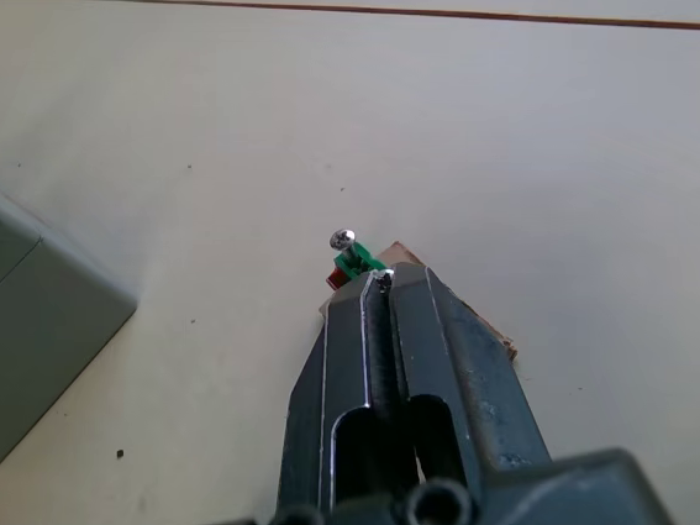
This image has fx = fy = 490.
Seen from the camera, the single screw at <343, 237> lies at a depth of 0.109 m.
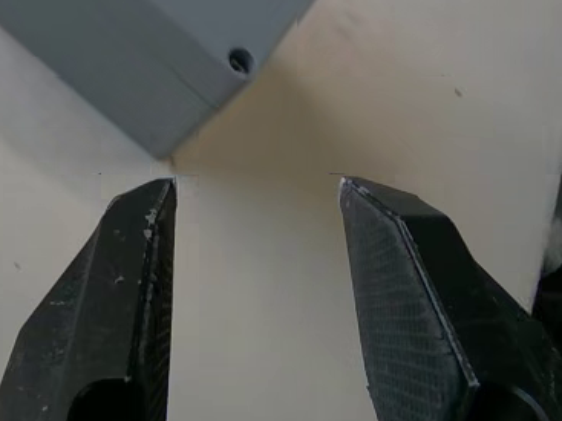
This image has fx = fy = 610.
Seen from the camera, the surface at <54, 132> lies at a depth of 0.172 m.
